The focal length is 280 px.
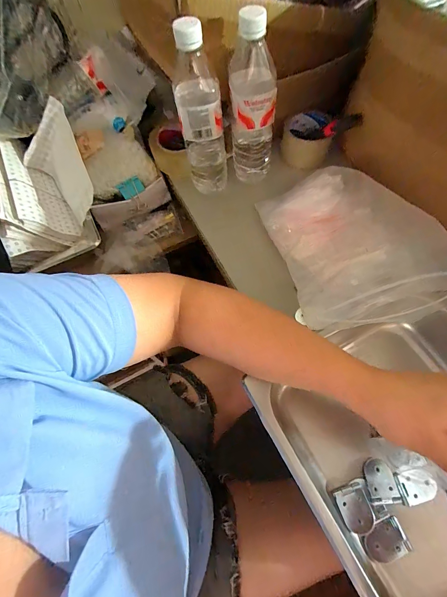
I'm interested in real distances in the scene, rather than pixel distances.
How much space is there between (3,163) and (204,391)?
1.735ft

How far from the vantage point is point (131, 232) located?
56.0 centimetres

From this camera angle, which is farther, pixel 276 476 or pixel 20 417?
pixel 276 476

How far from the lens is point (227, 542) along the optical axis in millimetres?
423

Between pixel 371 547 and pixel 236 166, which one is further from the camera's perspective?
pixel 236 166

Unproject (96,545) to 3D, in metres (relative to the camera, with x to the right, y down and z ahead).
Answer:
(-0.098, 0.193, 0.223)

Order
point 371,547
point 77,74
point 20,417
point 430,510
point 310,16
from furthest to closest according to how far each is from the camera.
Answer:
point 77,74
point 310,16
point 430,510
point 371,547
point 20,417

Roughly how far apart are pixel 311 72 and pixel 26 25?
0.47 metres

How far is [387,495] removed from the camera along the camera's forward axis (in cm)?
29.3

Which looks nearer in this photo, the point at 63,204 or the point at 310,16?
the point at 310,16

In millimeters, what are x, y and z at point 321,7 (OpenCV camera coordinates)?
(135, -394, 388)

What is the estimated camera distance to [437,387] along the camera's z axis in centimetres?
21.1

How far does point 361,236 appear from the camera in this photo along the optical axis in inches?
14.93

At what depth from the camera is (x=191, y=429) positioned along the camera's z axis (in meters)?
0.51

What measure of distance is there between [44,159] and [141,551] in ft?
2.11

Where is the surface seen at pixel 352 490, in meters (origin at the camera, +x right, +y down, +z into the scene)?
(0.144, 0.213, 0.302)

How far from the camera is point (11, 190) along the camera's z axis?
1.627ft

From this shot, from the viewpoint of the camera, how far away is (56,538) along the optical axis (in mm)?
182

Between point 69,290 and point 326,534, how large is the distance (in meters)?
0.31

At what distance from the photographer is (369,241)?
1.224ft

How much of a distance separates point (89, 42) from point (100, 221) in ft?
0.99

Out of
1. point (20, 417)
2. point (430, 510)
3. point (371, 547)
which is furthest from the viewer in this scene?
point (430, 510)

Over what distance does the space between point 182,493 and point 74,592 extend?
0.14 m
